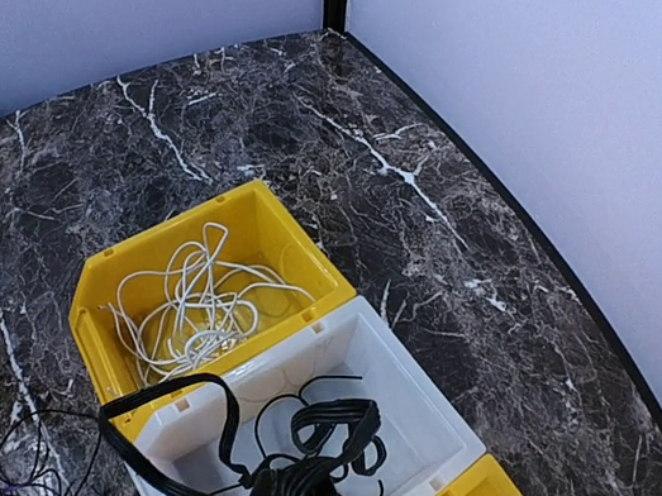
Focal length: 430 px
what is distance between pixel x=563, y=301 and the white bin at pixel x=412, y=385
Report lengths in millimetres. approx. 218 millimetres
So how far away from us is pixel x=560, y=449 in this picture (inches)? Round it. approx. 11 inches
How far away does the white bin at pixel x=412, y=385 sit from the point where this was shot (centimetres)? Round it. approx. 24 centimetres
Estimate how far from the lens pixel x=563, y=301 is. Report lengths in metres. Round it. approx. 0.37 metres
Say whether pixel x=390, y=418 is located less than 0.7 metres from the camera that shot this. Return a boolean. true
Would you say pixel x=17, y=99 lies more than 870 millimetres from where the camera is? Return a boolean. false
